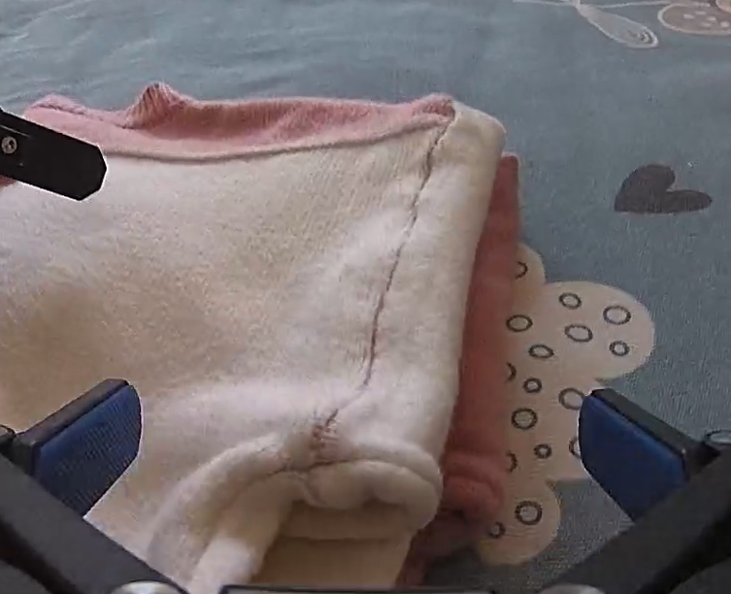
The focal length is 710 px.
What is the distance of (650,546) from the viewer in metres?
0.068

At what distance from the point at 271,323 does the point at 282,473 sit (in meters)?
0.056

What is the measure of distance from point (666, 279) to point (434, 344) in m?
0.110

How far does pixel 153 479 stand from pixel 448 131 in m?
0.146

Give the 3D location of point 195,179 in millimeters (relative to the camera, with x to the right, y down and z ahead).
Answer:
(-61, -41, 250)

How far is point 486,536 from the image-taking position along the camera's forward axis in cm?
18.9

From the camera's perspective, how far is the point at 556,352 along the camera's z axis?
0.229 meters

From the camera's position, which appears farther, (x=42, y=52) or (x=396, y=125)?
(x=42, y=52)

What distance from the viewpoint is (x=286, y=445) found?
0.152m

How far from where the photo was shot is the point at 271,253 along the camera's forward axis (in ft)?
0.715

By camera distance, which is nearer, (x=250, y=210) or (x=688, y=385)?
(x=688, y=385)

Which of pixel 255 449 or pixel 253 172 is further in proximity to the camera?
pixel 253 172

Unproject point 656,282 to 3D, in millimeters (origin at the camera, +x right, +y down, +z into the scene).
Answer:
(103, -3, 241)

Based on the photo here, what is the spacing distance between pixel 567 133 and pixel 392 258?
0.485 feet

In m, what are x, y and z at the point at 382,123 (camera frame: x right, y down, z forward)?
(0.006, -0.062, 0.254)

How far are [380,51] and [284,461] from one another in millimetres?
298

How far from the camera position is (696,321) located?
0.225 meters

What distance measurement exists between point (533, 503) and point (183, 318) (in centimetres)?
11.1

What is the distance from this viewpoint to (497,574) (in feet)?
0.589

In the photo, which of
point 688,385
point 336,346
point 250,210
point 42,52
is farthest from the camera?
point 42,52

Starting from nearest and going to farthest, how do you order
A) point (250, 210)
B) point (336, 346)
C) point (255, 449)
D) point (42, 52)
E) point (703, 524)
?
point (703, 524) < point (255, 449) < point (336, 346) < point (250, 210) < point (42, 52)

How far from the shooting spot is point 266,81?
0.385 m

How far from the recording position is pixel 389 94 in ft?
1.160
